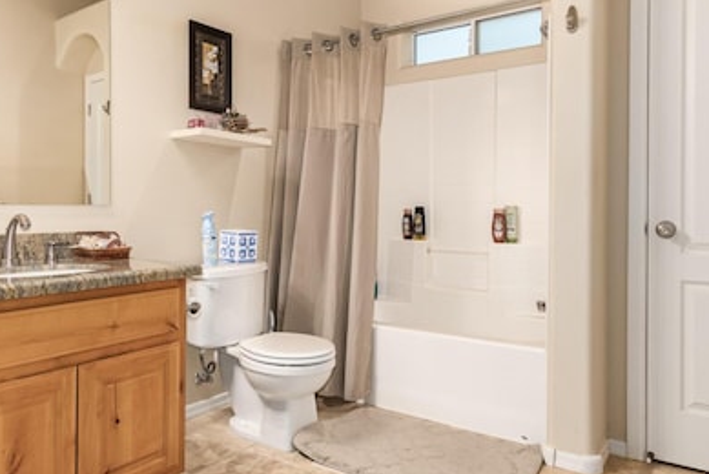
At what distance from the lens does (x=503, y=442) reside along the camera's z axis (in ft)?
8.44

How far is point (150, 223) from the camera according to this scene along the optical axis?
2566 millimetres

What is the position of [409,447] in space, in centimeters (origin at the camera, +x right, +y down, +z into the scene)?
(23, 90, 250)

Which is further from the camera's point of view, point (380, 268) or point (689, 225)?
point (380, 268)

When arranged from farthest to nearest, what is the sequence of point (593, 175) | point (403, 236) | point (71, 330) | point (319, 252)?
point (403, 236), point (319, 252), point (593, 175), point (71, 330)

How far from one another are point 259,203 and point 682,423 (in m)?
2.22

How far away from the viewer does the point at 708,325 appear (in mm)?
2298

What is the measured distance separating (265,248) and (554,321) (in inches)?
63.8

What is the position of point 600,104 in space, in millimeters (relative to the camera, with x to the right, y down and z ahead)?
(994, -539, 2275)

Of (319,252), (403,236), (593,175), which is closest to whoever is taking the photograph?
(593,175)

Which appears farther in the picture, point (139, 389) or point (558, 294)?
point (558, 294)

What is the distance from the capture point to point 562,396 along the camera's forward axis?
7.65 ft

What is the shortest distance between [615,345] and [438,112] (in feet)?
5.80

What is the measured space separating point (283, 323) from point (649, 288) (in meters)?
1.78

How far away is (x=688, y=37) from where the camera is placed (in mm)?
2255

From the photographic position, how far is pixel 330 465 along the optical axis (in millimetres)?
2357

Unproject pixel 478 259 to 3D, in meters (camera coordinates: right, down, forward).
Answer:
(0.75, 0.13, 3.48)

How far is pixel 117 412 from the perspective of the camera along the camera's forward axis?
182 cm

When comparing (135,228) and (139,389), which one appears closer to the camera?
(139,389)

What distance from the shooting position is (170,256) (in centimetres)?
267

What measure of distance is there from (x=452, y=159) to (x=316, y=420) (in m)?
1.78

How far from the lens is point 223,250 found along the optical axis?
2691 millimetres

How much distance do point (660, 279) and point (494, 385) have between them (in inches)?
32.8
